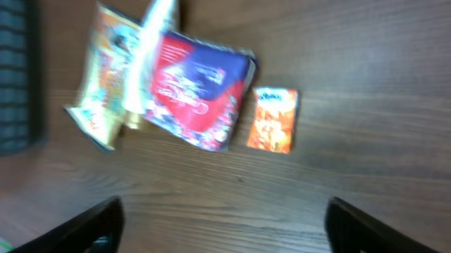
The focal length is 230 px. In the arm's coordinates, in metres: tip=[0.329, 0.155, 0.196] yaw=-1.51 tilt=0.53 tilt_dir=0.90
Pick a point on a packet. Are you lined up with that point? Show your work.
Packet: pixel (271, 130)
Going straight down, the gripper lands at: (288, 144)
Error right in the picture ≈ -0.018 m
Error up in the picture ≈ 0.016 m
Picture right, in the arm's axes = (cos(yaw), sin(yaw)) = (cos(-1.51), sin(-1.51)) = (0.061, -0.998)
Picture up, in the arm's axes = (-sin(yaw), cos(yaw)) = (0.998, 0.061)
Move = error right * picture right + error up * picture up = -0.018 * (0.061, -0.998) + 0.016 * (0.998, 0.061) = (0.015, 0.019) m
Goal = tip + move = (0.329, 0.155) + (0.015, 0.019) = (0.344, 0.174) m
Distance to move = sqrt(0.015^2 + 0.019^2) = 0.024 m
Lined up (within 0.02 m)? 0.024 >= 0.02, so no
